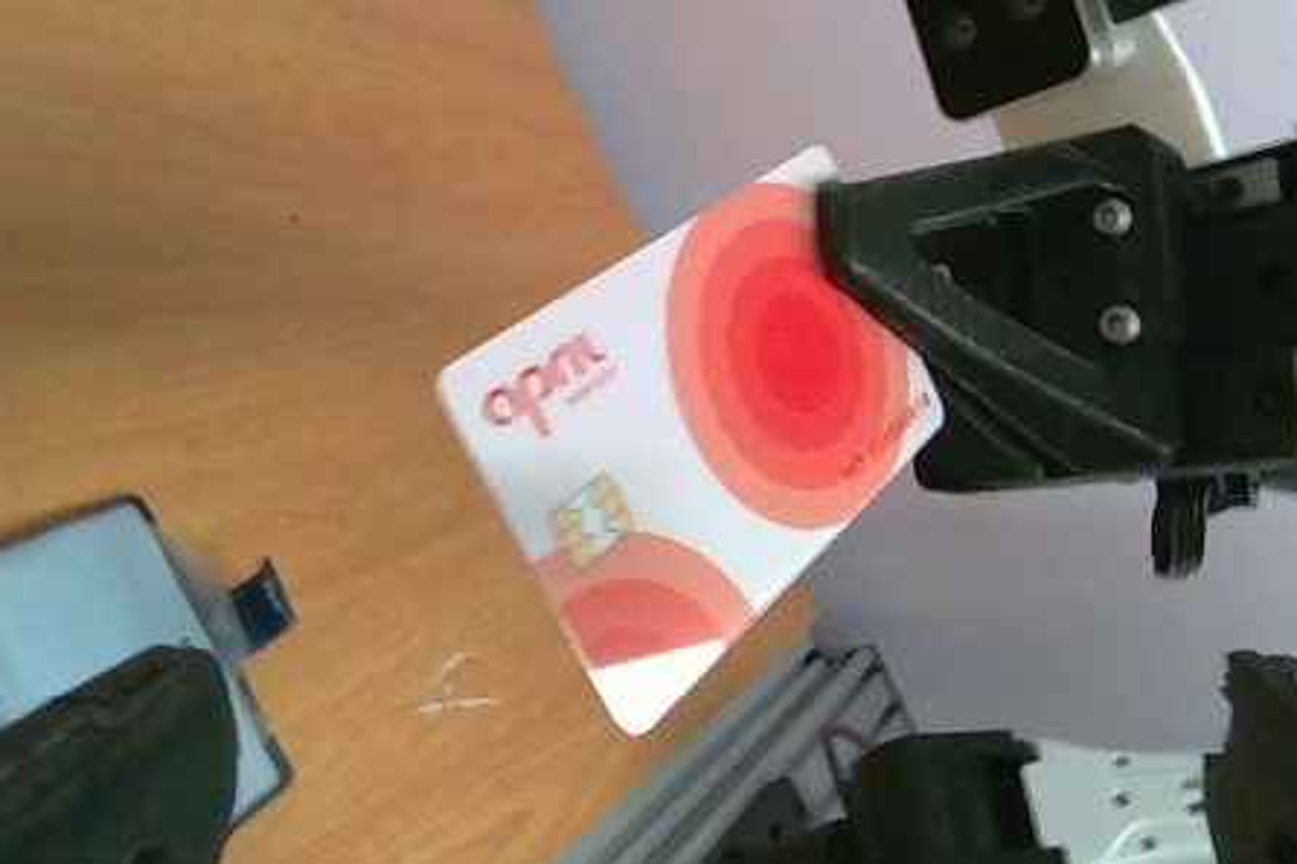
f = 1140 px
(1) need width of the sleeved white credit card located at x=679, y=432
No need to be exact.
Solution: 5 cm
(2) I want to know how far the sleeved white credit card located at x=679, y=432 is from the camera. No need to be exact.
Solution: 16 cm
